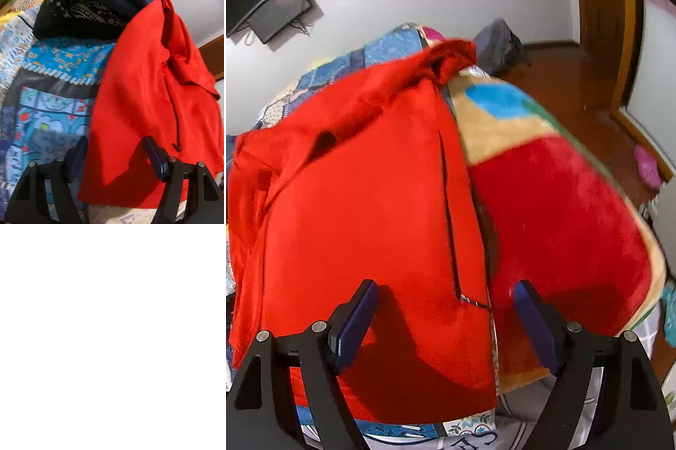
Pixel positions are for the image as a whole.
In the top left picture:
[request] Distance of the dark drawstring located at (177,120) relative to the blue patterned bedspread located at (51,107), in centimetres? Answer in a sentence.
[reply] Going straight from the blue patterned bedspread located at (51,107) to the dark drawstring located at (177,120) covers 19.4 centimeters.
[request] How far into the scene is the blue patterned bedspread located at (51,107), counting from the camera, in centimetres? Answer in a sentence.
[reply] The distance between the camera and the blue patterned bedspread located at (51,107) comes out to 14.2 centimeters.
[request] how far away is the dark drawstring located at (177,120) from the camera in this shot
I need it in centimetres. Answer in a sentence.
[reply] The dark drawstring located at (177,120) has a depth from the camera of 14.1 centimeters.
[request] How distant is the surface at (157,98) from the surface at (122,77), in centimetres? Answer in a sentence.
[reply] The estimated distance from the surface at (157,98) to the surface at (122,77) is 6.6 centimeters.
[request] Need the closer of the surface at (157,98) and the surface at (153,155) to the camera. Answer in a sentence.
[reply] Of the surface at (157,98) and the surface at (153,155), the shallower in depth is the surface at (153,155).
[request] Between the surface at (122,77) and the surface at (68,169), which is nearer the lens? Answer in a sentence.
[reply] Of the surface at (68,169) and the surface at (122,77), the one in front from the camera's view is the surface at (68,169).
